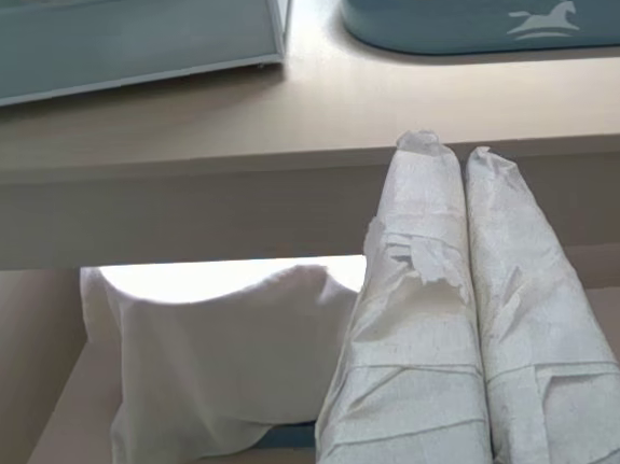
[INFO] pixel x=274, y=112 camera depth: 52.4 cm
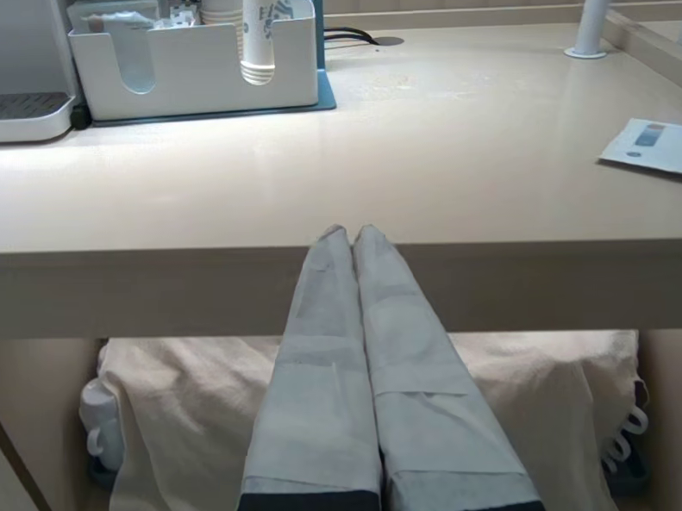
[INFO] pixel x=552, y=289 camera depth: 47.6 cm
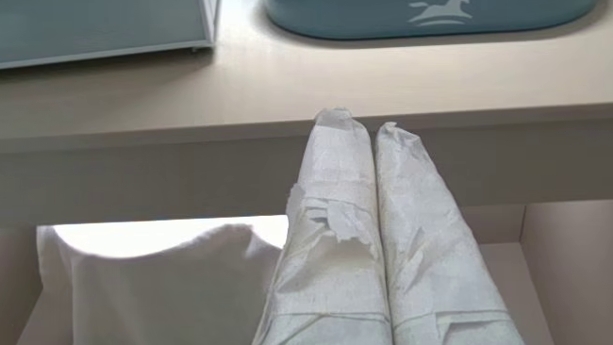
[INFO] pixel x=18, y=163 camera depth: 50.5 cm
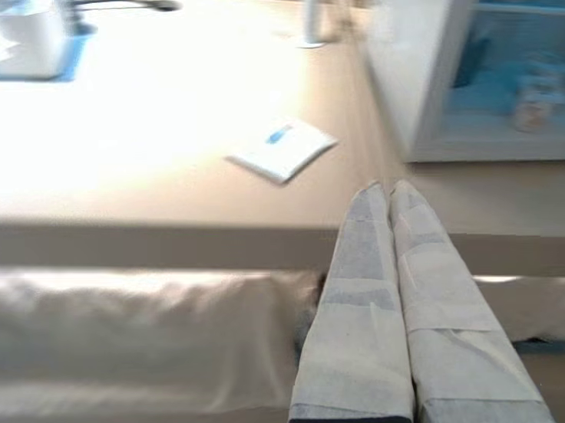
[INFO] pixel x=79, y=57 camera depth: 87.8 cm
